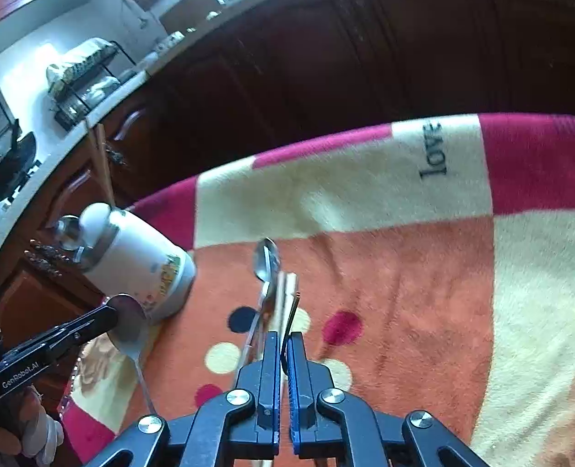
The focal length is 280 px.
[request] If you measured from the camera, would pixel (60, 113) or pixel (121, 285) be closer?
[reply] pixel (121, 285)
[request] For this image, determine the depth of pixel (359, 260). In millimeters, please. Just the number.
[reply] 231
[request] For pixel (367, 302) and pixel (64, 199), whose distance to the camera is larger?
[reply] pixel (64, 199)
